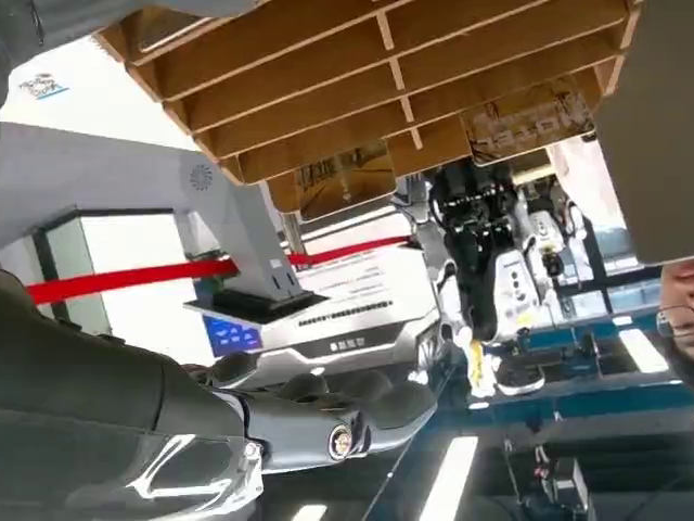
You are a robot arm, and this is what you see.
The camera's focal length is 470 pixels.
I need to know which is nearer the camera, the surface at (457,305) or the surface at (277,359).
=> The surface at (457,305).
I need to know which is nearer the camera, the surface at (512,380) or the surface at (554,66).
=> The surface at (554,66).
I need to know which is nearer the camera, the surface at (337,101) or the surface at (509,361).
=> The surface at (337,101).
